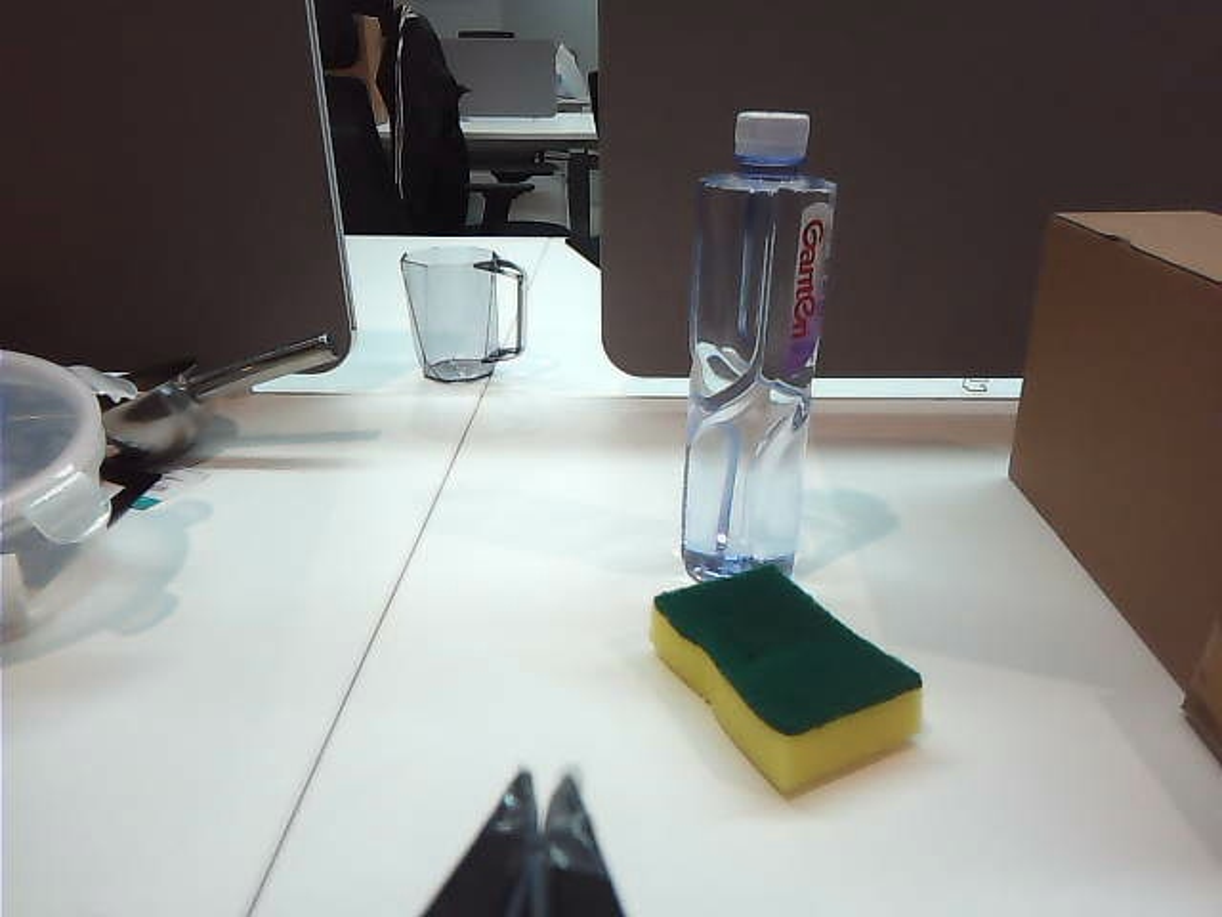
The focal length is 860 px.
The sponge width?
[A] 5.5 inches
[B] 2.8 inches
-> B
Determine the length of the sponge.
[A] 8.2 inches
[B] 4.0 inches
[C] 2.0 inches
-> B
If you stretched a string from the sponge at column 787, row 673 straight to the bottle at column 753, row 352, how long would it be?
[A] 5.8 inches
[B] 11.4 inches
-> A
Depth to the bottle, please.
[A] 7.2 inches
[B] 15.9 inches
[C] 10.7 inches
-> B
